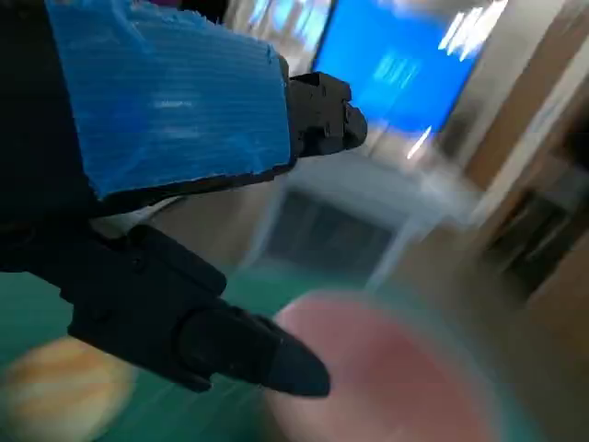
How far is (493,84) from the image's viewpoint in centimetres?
401.6

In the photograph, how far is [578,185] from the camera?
2.65m

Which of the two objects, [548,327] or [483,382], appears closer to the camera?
[483,382]

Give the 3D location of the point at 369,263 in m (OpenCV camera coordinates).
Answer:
(0.290, 0.154, 1.377)

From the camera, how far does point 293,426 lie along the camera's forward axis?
0.845 ft

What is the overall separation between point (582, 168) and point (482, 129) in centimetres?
168.6

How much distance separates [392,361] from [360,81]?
1.08 meters

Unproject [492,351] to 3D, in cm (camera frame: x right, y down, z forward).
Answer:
(112.8, 72.4, 202.4)

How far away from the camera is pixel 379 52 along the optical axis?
121.4cm

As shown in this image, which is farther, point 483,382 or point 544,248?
point 544,248

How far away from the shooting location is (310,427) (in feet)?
0.81

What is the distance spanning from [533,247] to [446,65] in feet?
7.45

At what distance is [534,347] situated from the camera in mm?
2223

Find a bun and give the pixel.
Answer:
[64,387]

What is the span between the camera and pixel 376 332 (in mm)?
390

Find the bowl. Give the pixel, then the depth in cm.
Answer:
(404, 377), 37.1 cm

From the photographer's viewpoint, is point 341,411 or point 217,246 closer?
point 341,411

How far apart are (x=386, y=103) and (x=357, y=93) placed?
0.384 ft

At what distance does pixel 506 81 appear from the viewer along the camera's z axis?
12.979 ft
